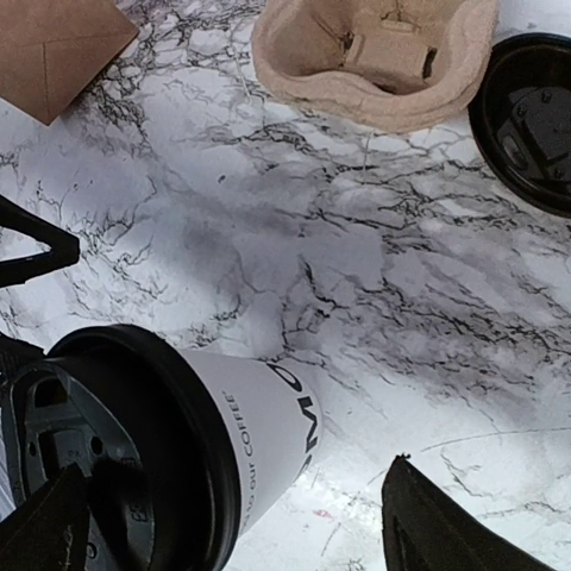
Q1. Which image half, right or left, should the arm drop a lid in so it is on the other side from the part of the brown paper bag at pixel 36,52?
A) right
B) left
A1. A

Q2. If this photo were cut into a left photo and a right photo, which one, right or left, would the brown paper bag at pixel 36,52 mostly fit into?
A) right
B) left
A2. B

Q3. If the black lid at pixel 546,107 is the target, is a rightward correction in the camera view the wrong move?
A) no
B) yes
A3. A

